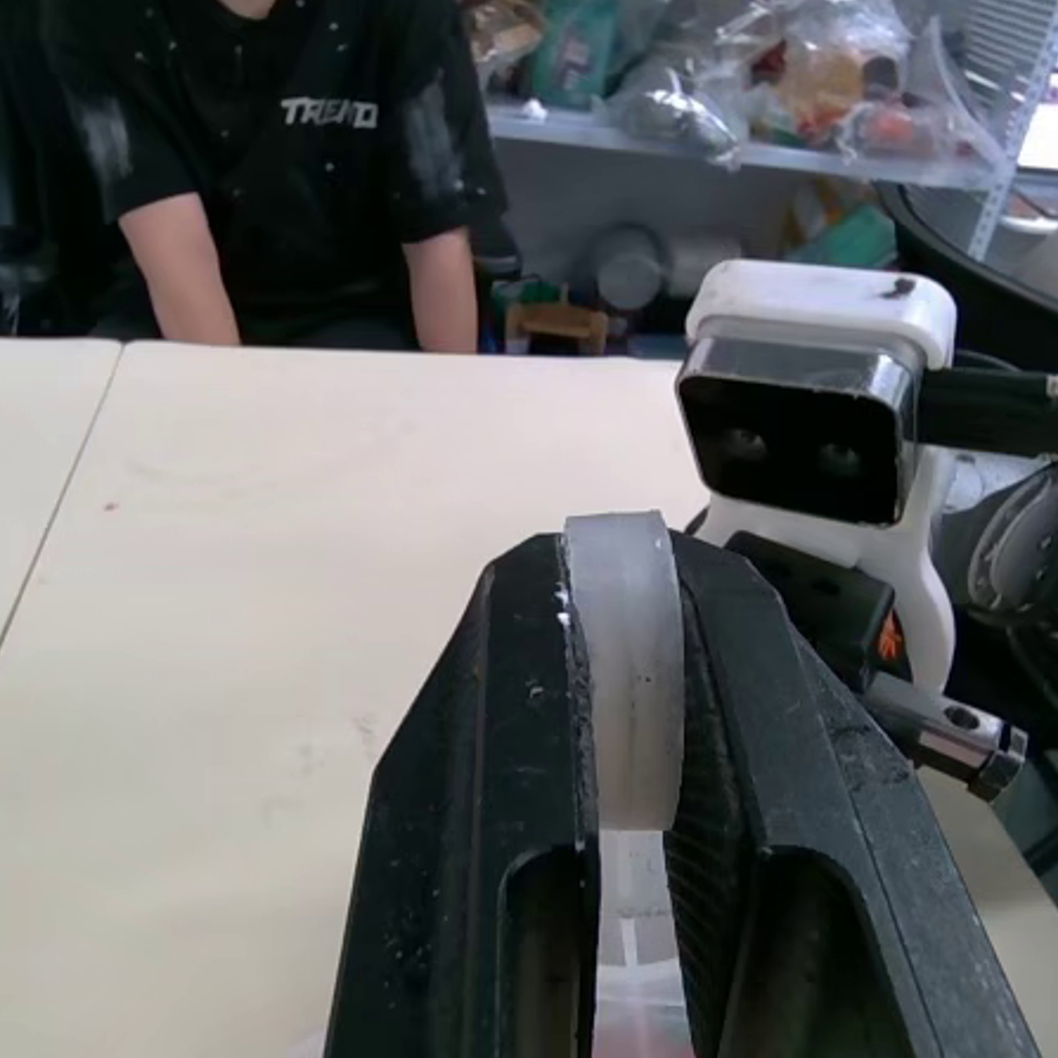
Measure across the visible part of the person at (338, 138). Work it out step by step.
Real span ≈ 39.6 cm
Edge pixels: (81, 138), (491, 138)
Apparent span = 491 - 81 = 410 px
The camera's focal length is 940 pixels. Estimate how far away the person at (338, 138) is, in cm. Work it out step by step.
Distance = focal length · real span / apparent span = 940 · 39.6 / 410 = 90.8 cm
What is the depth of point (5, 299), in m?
1.015
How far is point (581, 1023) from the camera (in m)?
0.064
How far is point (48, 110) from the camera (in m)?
0.952
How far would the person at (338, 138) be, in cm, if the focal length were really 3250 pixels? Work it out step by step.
Distance = focal length · real span / apparent span = 3250 · 39.6 / 410 = 313.9 cm
